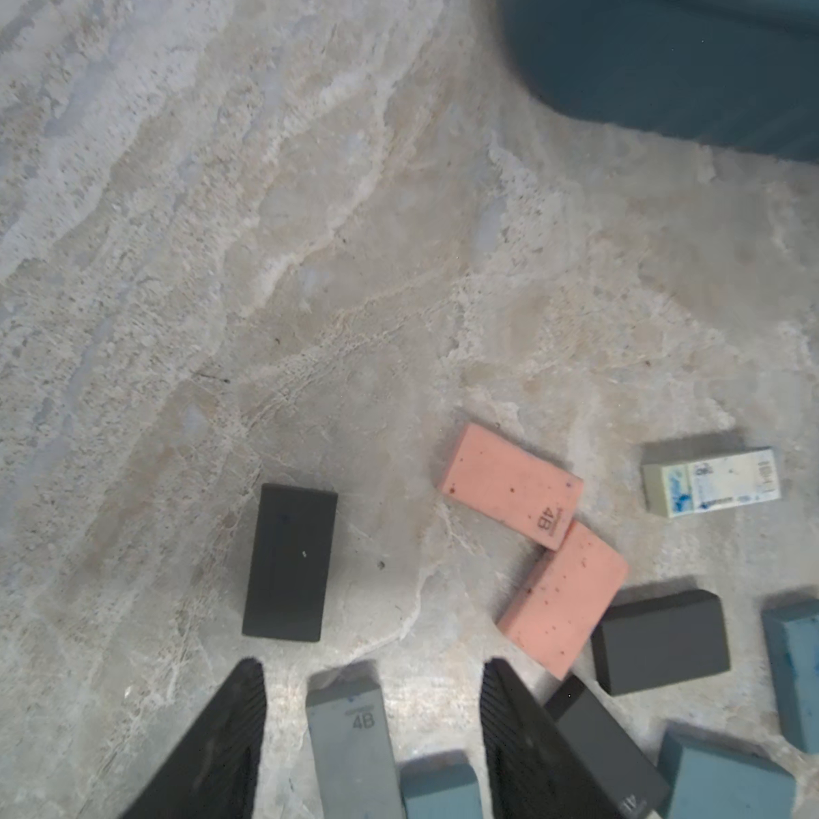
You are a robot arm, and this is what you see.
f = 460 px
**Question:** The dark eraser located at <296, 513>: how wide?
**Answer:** A grasp on the dark eraser located at <296, 513> requires a jaw opening of about 2.4 cm.

